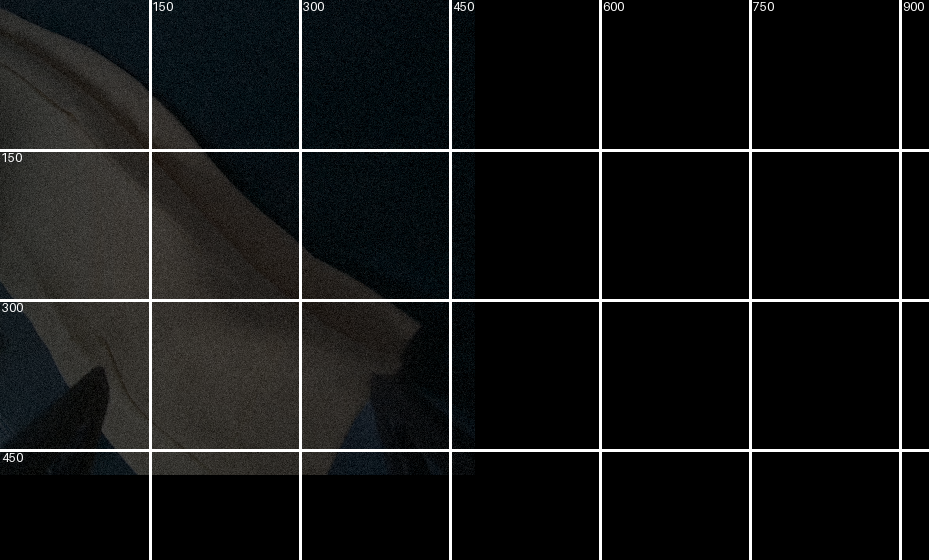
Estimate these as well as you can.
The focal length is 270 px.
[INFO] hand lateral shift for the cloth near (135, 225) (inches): left by 2.2
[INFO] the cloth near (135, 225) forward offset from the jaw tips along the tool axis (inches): 2.9
